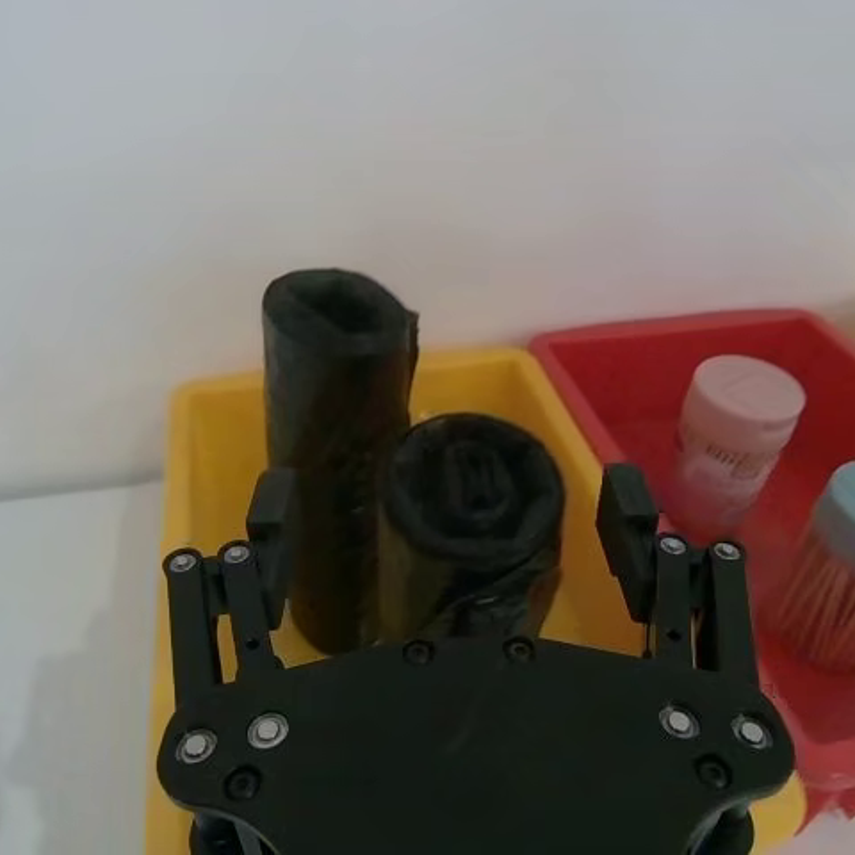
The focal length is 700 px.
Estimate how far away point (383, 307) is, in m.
0.227
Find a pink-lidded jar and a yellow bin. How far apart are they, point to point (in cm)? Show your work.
Pink-lidded jar: at (741, 408), depth ≈ 33.4 cm
Yellow bin: at (214, 462), depth ≈ 36.5 cm
Difference in the image plane ≈ 26.2 cm
Depth difference = 36.5 - 33.4 = 3.1 cm
Distance = √(difference in the image plane² + depth difference²) = √(26.2² + 3.1²) = 26.4 cm
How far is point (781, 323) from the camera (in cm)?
42.7
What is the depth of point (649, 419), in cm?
45.0
